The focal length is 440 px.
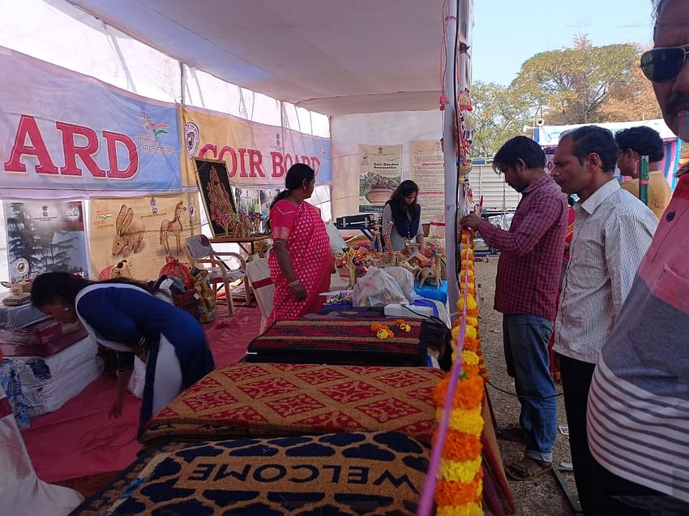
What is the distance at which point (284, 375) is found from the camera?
152 centimetres

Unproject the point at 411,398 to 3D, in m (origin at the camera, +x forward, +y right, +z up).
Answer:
(1.31, 0.20, -0.42)

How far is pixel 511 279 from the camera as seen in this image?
2.42 metres

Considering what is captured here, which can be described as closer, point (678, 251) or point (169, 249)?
point (678, 251)

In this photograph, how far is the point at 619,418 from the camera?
900 millimetres

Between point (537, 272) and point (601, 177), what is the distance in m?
0.69

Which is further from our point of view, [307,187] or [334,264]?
[334,264]

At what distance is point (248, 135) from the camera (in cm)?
783

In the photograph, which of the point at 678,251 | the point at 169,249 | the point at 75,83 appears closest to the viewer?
the point at 678,251

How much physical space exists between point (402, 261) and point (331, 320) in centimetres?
147

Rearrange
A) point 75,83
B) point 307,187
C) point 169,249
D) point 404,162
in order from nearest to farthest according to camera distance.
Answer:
point 307,187 < point 75,83 < point 169,249 < point 404,162

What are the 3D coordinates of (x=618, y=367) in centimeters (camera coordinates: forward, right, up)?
(91, 56, -22)

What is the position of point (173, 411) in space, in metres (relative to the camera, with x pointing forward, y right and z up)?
(1.29, -0.50, -0.45)

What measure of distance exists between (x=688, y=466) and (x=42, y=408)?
3.59 m

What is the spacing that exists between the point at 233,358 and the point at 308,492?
3.46m

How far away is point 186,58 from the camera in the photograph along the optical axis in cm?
593

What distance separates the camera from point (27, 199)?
3.77 meters

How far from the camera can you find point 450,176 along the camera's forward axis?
9.18 feet

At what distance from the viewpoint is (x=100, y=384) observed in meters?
3.57

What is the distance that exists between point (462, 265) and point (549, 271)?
61 cm

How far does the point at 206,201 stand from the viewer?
649 cm

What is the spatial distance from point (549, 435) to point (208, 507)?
2139 mm

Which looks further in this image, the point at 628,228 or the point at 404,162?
the point at 404,162
